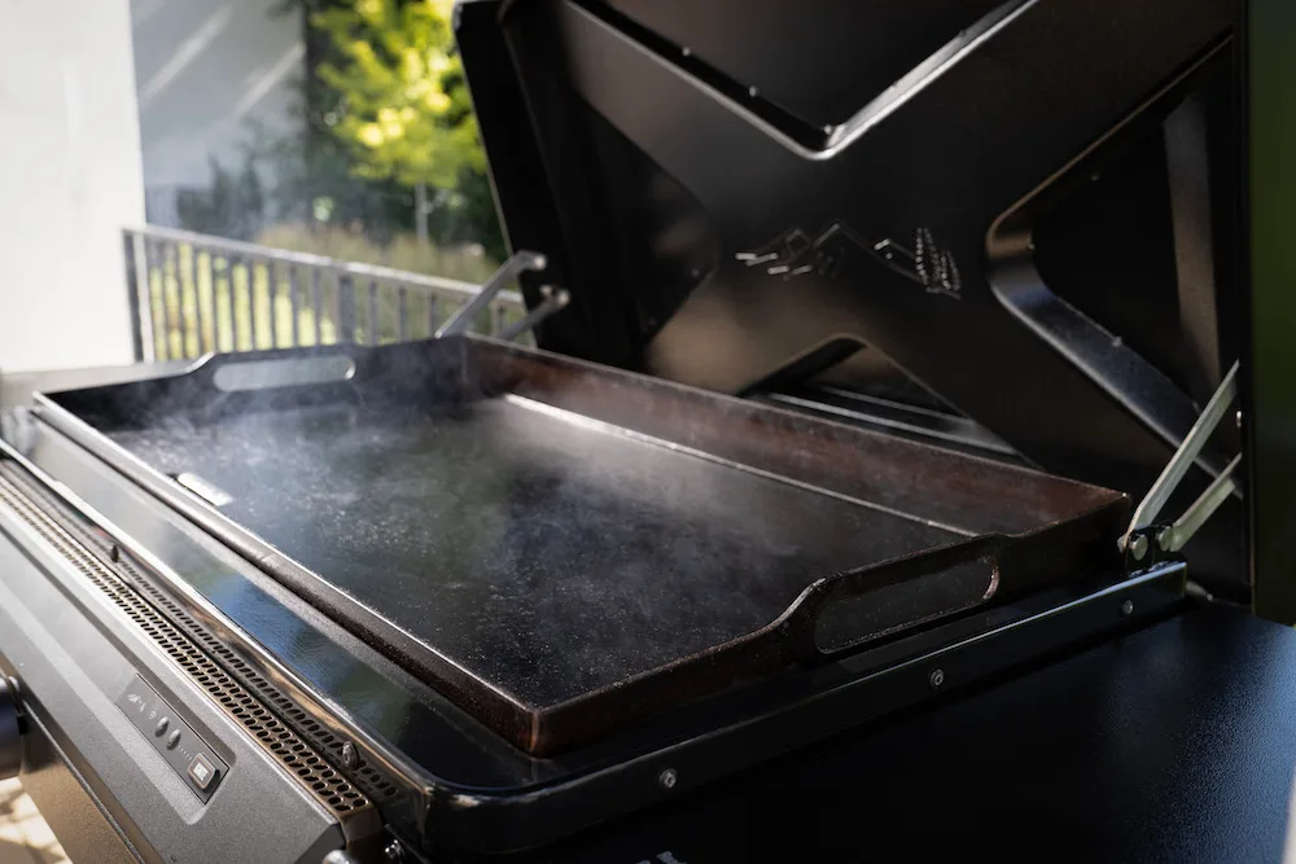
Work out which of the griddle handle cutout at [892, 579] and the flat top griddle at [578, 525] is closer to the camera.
The griddle handle cutout.
